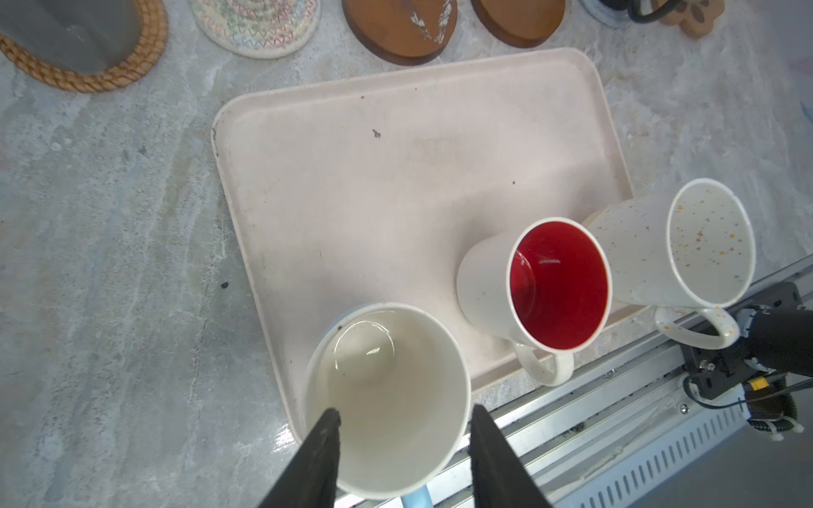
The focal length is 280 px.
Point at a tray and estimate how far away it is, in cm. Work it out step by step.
Position in the image: (374, 172)
Edge pixels: (395, 72), (482, 387)
Span in the image = sqrt((482 - 395)^2 + (387 - 72)^2) = 327 px
Actual span ≈ 27.2 cm
Depth = focal length * actual span / span in the image = 280 * 27.2 / 327 = 23.3 cm
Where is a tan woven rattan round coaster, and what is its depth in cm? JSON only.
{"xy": [139, 62], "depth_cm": 21.2}
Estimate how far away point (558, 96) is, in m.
0.30
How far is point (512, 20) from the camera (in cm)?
28.8
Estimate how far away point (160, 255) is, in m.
0.21
